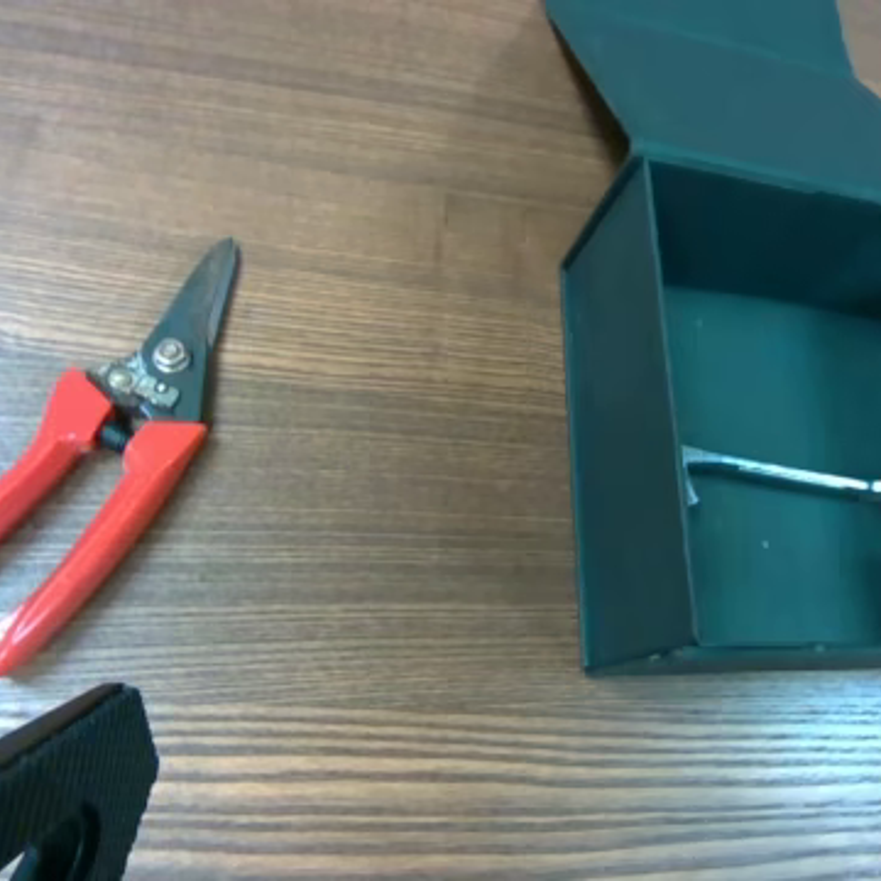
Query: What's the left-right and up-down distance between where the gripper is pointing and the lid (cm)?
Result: 9.7 cm right, 5.5 cm up
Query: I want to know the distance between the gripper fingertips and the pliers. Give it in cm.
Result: 22.7 cm
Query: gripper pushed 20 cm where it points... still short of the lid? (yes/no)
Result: Yes
